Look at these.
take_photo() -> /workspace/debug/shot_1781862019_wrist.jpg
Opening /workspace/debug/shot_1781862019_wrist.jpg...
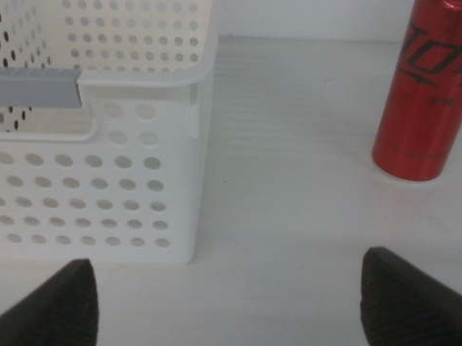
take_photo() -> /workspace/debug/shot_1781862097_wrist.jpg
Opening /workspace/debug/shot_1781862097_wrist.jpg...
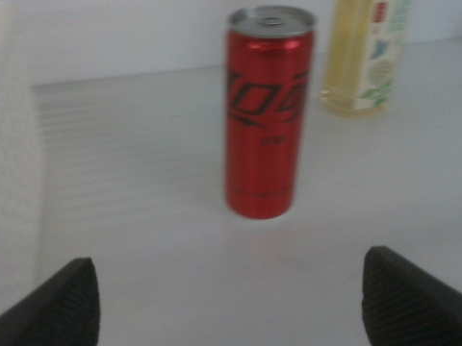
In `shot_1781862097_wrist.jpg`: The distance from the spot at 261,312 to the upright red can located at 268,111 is 124 mm.
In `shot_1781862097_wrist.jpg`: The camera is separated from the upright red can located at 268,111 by 272 mm.
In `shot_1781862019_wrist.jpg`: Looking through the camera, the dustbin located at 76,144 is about 209 mm away.
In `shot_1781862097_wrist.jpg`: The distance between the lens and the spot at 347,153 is 413 mm.
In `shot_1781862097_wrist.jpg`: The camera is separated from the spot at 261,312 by 267 mm.
